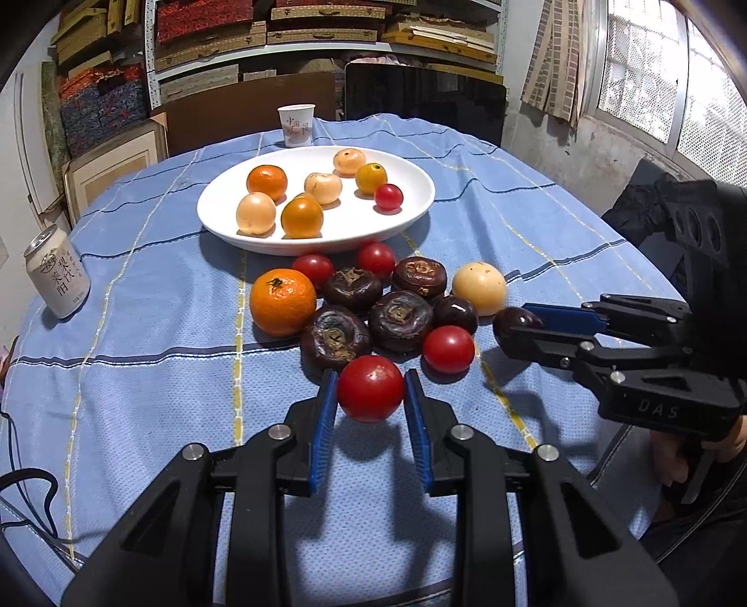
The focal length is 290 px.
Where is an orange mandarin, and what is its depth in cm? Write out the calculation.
Pixel: (282, 302)
Edge pixels: (282, 268), (282, 337)
Size in the image = 337 - 268 = 69 px
Real size: about 4.3 cm
Distance = focal length * real size / size in the image = 290 * 4.3 / 69 = 18.1 cm
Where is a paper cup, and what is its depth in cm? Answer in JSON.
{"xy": [296, 125], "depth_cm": 45.1}
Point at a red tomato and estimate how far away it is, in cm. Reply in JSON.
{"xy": [370, 395], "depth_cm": 10.9}
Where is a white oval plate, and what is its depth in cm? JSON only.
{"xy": [411, 219], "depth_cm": 22.7}
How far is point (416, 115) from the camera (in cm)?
121.0
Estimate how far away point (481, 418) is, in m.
0.150
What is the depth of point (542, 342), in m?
0.128
